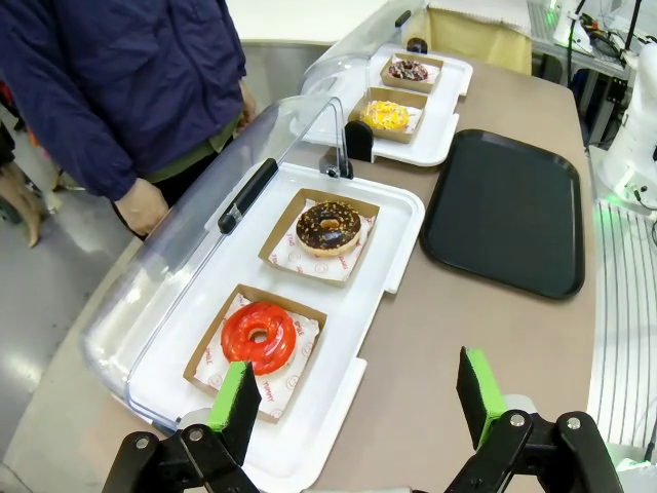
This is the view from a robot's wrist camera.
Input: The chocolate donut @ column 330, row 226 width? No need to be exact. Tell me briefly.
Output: Approximately 9 centimeters.
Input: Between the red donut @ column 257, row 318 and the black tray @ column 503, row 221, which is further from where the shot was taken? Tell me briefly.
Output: The farther one is the black tray.
